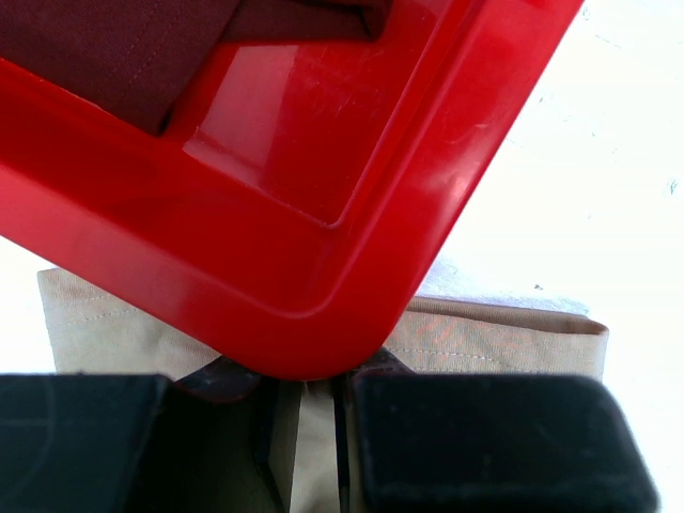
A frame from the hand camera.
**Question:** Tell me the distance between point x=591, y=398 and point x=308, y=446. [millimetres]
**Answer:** I'd say 149 millimetres.

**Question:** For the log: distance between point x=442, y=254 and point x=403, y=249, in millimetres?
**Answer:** ~65 millimetres

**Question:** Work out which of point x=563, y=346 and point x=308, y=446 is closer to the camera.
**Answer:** Point x=563, y=346 sits closer.

